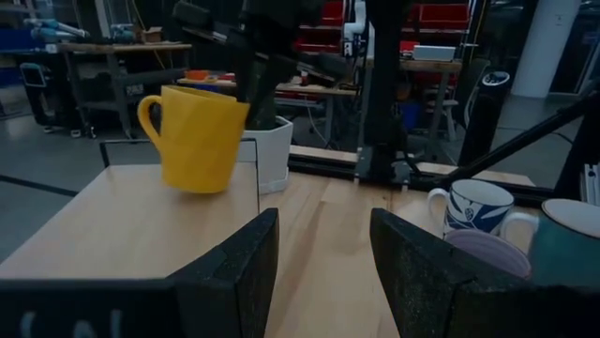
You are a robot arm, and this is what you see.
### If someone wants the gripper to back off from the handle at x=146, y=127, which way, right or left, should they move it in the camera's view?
right

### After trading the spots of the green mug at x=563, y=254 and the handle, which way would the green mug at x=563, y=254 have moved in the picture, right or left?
left

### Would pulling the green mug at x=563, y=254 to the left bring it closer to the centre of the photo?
yes

